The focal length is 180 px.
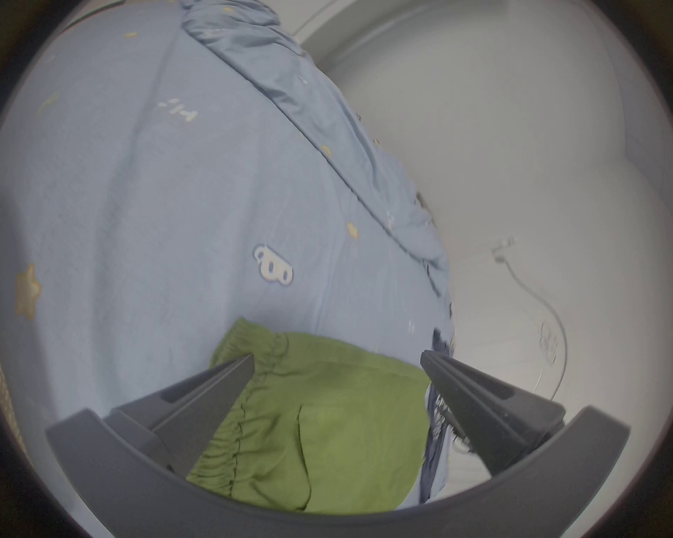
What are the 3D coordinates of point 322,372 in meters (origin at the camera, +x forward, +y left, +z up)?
(0.177, 0.015, -0.112)

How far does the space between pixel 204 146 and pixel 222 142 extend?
0.086 feet

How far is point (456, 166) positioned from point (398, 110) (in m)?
0.61

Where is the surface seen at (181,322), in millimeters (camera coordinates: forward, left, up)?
(107, 116, -40)

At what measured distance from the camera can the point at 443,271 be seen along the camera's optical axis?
2.587 ft

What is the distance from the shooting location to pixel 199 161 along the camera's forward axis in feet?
0.47

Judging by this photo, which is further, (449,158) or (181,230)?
(449,158)

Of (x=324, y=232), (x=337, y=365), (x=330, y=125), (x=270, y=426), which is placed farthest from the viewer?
(x=330, y=125)

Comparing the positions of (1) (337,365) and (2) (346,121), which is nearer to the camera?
(1) (337,365)

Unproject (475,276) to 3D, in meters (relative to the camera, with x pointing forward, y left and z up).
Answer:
(1.015, -0.920, -0.056)

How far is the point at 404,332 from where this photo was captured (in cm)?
40.3

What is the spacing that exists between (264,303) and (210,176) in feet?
0.47

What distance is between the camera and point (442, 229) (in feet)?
4.72

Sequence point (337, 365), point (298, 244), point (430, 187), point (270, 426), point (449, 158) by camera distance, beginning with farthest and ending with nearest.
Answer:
1. point (430, 187)
2. point (449, 158)
3. point (298, 244)
4. point (337, 365)
5. point (270, 426)

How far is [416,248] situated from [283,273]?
524 mm

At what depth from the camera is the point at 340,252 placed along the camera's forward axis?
0.29 metres

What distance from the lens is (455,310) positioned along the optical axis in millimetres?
1009

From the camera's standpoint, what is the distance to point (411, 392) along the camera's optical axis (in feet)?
1.03

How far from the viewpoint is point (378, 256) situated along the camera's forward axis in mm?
397

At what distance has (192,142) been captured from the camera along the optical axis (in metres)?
0.14

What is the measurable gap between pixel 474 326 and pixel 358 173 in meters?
1.05

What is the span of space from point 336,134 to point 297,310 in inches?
14.94
